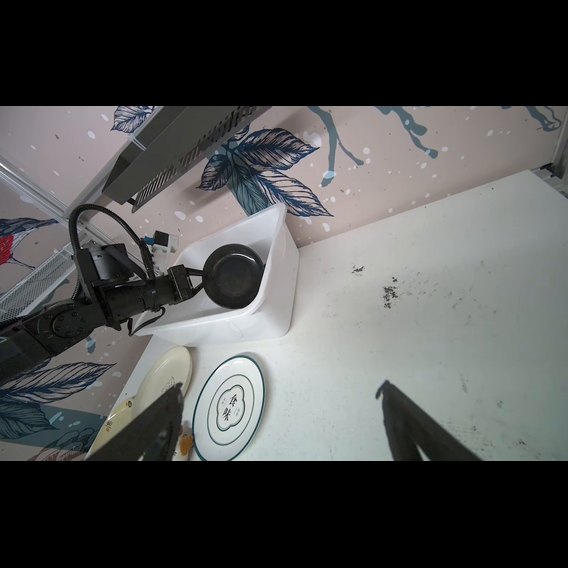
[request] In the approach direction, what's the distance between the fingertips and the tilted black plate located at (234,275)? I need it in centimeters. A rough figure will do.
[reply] 40 cm
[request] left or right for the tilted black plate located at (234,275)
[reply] left
